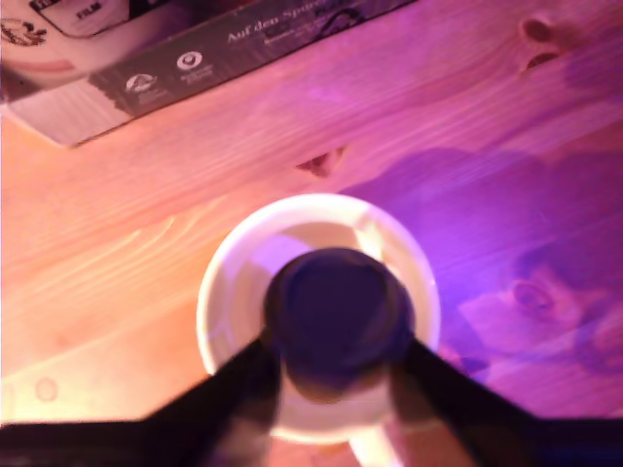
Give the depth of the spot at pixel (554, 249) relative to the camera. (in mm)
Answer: I'd say 237 millimetres.
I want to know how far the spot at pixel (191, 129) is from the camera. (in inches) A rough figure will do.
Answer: Around 10 inches.
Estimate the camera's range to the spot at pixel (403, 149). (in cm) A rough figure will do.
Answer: I'd say 25 centimetres.
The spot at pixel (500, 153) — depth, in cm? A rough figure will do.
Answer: Somewhere near 24 centimetres.
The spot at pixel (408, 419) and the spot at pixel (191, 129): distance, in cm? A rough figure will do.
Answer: Around 20 centimetres, point to point.
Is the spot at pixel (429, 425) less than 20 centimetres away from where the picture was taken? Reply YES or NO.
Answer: YES.
